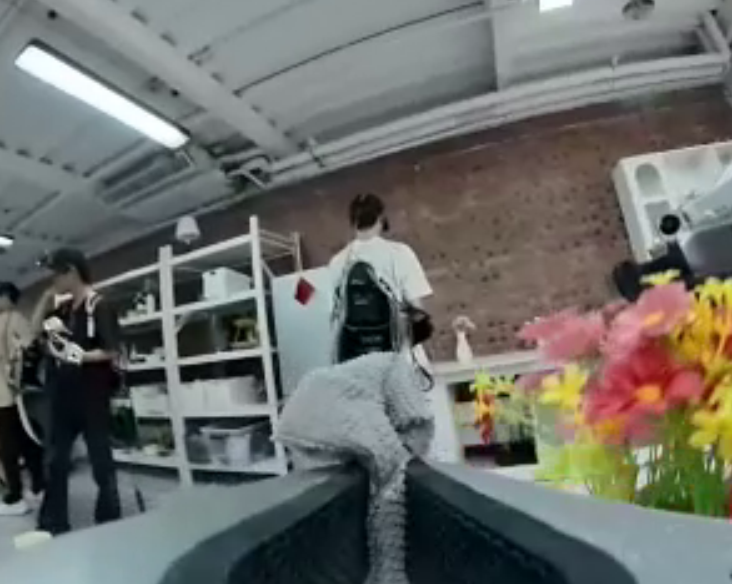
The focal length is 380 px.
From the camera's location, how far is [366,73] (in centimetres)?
259.4

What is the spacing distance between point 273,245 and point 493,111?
206.6 centimetres

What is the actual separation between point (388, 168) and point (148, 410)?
3047mm

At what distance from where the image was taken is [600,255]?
2.545 meters

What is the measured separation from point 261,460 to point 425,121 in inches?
113.40

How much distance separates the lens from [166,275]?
3.098 m

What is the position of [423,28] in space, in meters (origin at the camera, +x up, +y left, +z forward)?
(1.709, -0.363, 2.117)

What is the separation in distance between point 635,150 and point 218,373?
4.102 metres

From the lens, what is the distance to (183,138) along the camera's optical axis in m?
2.394

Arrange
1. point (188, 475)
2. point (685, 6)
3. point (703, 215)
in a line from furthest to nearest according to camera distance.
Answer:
point (188, 475)
point (685, 6)
point (703, 215)

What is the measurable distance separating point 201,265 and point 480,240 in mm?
2426

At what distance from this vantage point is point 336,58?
238.9cm

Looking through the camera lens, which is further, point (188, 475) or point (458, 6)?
point (188, 475)

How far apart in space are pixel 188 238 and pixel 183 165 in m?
0.644

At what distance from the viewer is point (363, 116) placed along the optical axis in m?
3.156

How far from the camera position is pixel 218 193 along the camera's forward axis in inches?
142.81

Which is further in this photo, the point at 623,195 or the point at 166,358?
the point at 166,358

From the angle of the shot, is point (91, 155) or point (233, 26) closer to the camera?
point (233, 26)

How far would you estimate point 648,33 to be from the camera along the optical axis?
2.133 meters

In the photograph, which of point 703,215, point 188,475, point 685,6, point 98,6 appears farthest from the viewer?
point 188,475

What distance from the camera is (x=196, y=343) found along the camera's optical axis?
354.2cm

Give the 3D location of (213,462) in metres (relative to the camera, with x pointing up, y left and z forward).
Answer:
(-1.322, 1.174, 2.677)

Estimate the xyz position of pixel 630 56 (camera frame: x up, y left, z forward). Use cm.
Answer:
(196.4, -219.8, 241.1)
